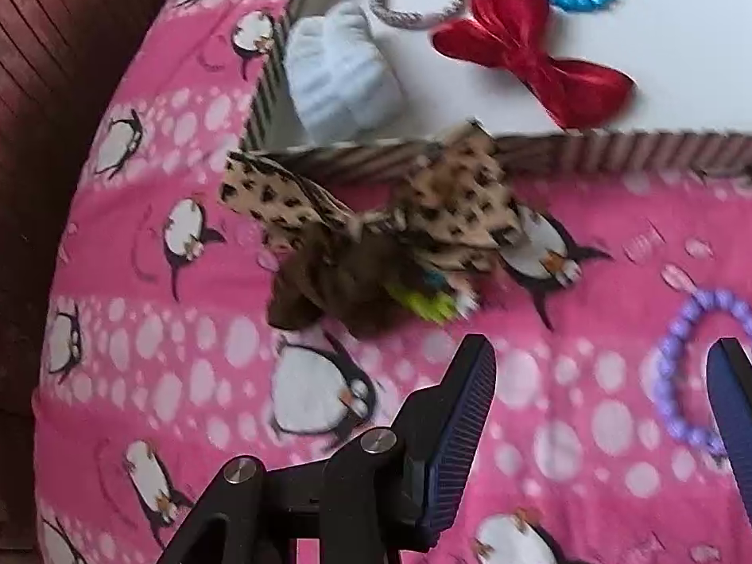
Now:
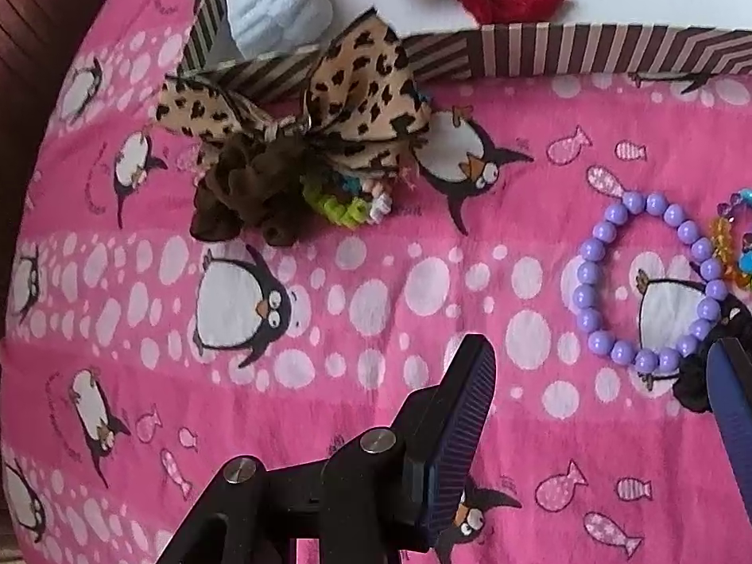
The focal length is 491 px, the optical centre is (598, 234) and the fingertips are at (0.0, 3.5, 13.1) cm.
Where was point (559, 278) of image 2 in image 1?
[640, 371]
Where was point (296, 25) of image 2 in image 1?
[367, 109]
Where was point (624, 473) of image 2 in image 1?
[697, 540]
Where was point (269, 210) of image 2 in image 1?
[359, 308]
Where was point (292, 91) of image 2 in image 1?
[365, 177]
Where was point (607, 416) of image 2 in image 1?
[683, 492]
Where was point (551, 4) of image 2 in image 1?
[619, 96]
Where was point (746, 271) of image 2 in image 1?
out of view
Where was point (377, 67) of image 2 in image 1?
[476, 177]
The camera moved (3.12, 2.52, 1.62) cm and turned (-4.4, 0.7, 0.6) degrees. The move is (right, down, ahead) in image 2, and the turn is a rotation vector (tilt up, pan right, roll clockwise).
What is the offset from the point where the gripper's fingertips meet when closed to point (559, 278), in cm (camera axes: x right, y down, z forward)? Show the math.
Same point in image 1: (640, 371)
Lens distortion: small
Without the rotation = (640, 371) rotated by (4.4, -0.7, -0.6) degrees = (634, 331)
Shift in x = 634 - 559 = 75 px
Pixels from centre = 634 - 598 = 36 px
Depth = (focal length * move right - pixels from centre * move ahead) / shift = (491 * 3.12 - 36 * 1.62) / 75 = (1531.92 - 58.32) / 75 = 1473.6 / 75 = 19.6 cm
Right of the camera = (x - centre x) * depth / focal length = (559 - 598) * 19.6 / 491 = -1.6 cm
Down from the camera = (y - centre y) * depth / focal length = (278 - 234) * 19.6 / 491 = 1.8 cm
Offset = (right, down, depth) - fingertips = (-1.6, 1.8, 19.6) - (0.0, 3.5, 13.1) = (-1.6, -1.7, 6.5) cm
Between the fingers? no
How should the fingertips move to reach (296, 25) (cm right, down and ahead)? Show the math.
Same point in image 1: (367, 109)
Lens distortion: too large to triangulate
Depth by eye ≈ 18.1 cm
Right of the camera ≈ -14.0 cm
Down from the camera ≈ -9.6 cm
Offset = (right, down, depth) - fingertips = (-14.0, -9.6, 18.1) - (0.0, 3.5, 13.1) = (-14.0, -13.1, 5.0) cm
Between the fingers? no
